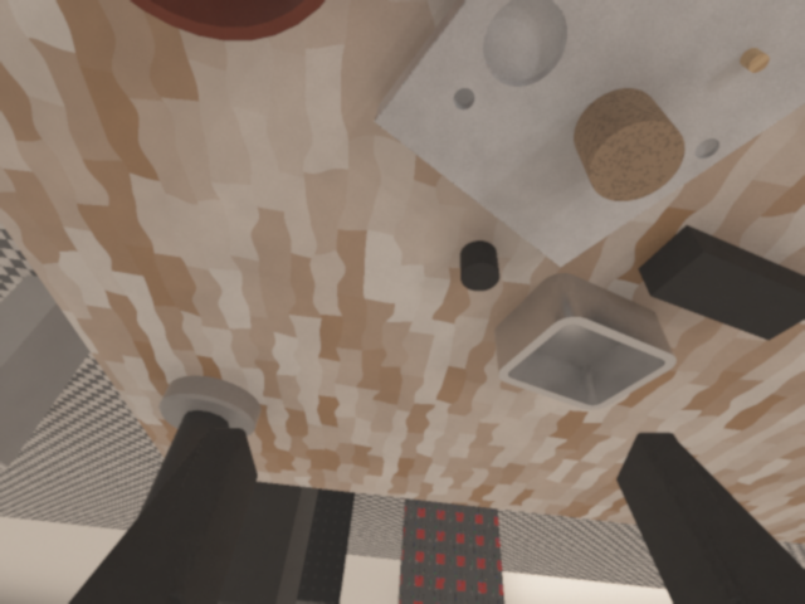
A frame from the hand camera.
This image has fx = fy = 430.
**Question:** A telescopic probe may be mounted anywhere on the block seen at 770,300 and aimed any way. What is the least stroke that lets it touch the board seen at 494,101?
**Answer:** 4.0 cm

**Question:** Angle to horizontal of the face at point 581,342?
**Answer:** 0°

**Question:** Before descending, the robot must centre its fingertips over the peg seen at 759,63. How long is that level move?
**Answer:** 12.5 cm

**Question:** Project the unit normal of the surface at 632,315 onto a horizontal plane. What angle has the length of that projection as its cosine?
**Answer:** 0°

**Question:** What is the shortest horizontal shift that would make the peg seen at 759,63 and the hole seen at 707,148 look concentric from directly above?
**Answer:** 3.7 cm

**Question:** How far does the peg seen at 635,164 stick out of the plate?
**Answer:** 3.1 cm

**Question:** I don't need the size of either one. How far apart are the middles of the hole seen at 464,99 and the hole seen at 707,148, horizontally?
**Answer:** 11.1 cm

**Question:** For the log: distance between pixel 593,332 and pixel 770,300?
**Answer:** 9.9 cm

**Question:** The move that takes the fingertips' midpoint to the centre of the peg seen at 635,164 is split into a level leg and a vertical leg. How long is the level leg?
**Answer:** 7.7 cm

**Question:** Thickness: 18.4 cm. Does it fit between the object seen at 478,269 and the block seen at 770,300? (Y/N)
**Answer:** N

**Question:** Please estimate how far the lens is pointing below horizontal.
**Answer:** 43°

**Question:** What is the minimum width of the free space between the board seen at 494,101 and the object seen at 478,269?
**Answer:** 2.3 cm

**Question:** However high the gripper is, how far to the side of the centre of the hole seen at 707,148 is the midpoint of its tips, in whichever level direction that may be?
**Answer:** 11.7 cm

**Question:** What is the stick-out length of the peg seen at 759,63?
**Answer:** 0.7 cm

